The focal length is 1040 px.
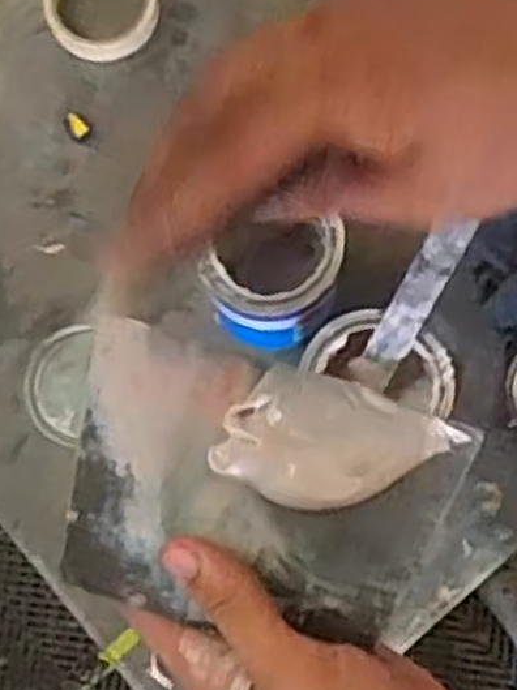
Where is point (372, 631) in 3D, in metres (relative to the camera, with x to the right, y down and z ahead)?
(0.041, 0.103, 0.364)

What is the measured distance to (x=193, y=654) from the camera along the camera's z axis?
35.7cm

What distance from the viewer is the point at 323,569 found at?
1.219 feet

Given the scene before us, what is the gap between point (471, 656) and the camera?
1356 millimetres

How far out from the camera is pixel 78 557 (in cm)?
36.9

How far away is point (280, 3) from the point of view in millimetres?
902

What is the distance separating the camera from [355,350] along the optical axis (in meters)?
0.736

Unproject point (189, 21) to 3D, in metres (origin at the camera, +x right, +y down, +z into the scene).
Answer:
(-0.057, -0.273, 0.903)

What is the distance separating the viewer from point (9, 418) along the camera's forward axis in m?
0.841

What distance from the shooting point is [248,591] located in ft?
1.149

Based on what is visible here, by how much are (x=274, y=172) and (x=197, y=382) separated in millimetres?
98

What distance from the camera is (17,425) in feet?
2.753

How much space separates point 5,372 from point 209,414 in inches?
19.74

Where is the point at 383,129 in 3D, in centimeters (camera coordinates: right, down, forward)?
(3.8, -6.4, 31.5)
